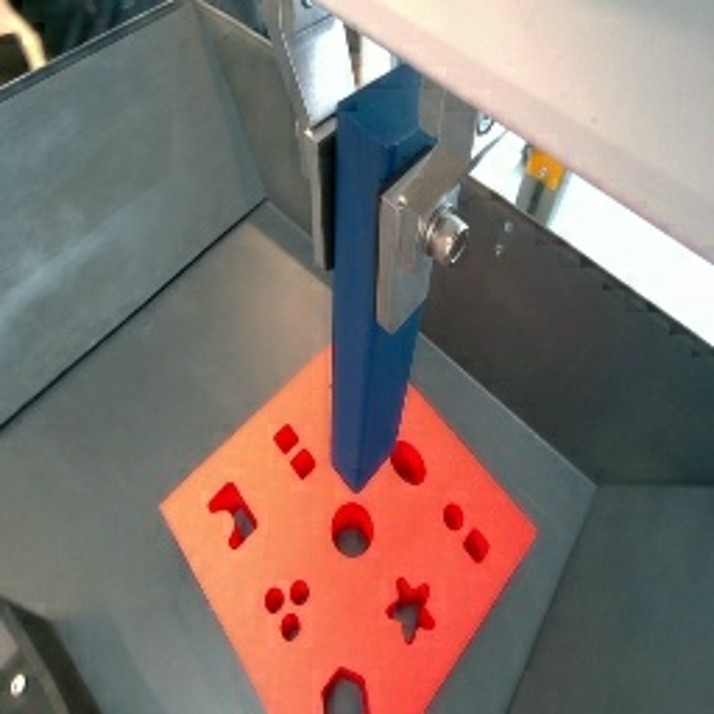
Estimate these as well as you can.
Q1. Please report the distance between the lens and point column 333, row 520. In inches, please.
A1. 14.7 inches

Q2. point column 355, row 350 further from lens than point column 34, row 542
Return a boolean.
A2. false

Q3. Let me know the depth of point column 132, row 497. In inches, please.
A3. 16.6 inches

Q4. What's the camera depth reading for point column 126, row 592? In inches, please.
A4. 15.2 inches

